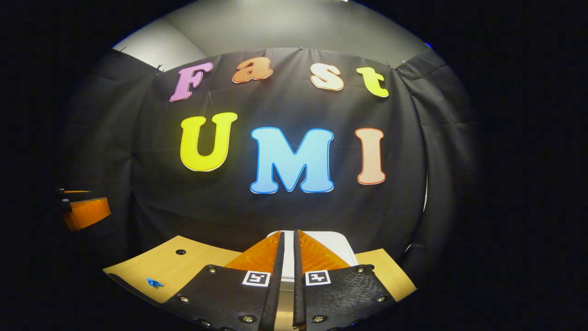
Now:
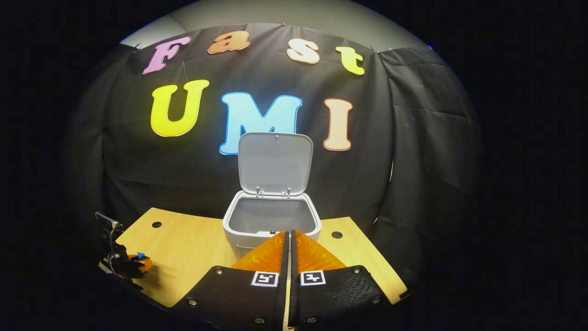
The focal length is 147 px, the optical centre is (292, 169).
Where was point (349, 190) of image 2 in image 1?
[385, 222]
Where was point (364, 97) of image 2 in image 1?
[393, 122]
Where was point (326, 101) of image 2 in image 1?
[357, 132]
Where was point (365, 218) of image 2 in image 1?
[398, 248]
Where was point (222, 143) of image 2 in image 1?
[253, 182]
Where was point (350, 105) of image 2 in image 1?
[381, 134]
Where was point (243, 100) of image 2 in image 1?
[273, 136]
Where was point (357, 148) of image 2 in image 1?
[391, 179]
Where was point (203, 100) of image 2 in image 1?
[232, 135]
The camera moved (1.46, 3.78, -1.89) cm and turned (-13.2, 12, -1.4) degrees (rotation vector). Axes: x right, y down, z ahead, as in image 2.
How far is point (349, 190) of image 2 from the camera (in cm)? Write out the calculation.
In image 1: (385, 222)
Lens distortion: too large to triangulate
Depth ≈ 77.5 cm
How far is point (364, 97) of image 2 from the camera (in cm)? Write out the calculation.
In image 1: (393, 122)
Lens distortion: too large to triangulate
Depth ≈ 66.0 cm
